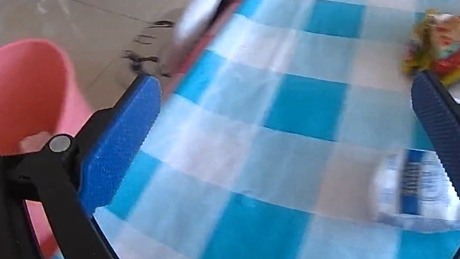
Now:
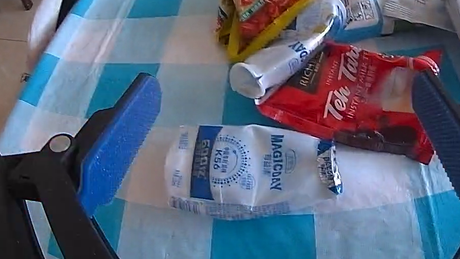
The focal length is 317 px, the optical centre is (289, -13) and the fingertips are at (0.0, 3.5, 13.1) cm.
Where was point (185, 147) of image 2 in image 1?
[394, 167]
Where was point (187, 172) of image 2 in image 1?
[397, 190]
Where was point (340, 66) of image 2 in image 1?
out of view
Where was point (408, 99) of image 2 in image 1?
out of view
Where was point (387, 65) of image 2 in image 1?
out of view
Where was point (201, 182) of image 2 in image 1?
[411, 200]
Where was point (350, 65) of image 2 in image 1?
out of view
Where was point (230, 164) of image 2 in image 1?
[436, 185]
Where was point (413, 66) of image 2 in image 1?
out of view
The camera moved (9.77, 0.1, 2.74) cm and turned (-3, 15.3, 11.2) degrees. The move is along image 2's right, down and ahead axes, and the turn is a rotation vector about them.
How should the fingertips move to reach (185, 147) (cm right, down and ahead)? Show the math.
Match in image 1: (394, 167)
Lens distortion: too large to triangulate
Depth ~ 15.8 cm
Right of the camera ~ -6.0 cm
Down from the camera ~ 9.2 cm
From the fingertips = (right, down, depth) - fingertips = (-6.0, 9.2, 15.8) - (0.0, 3.5, 13.1) = (-6.0, 5.7, 2.7) cm
Would the fingertips close on that exact spot? no
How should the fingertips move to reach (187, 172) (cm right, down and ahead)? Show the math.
Match in image 1: (397, 190)
Lens distortion: too large to triangulate
Depth ~ 14.5 cm
Right of the camera ~ -5.6 cm
Down from the camera ~ 10.1 cm
From the fingertips = (right, down, depth) - fingertips = (-5.6, 10.1, 14.5) - (0.0, 3.5, 13.1) = (-5.6, 6.6, 1.4) cm
Would the fingertips close on that exact spot? no
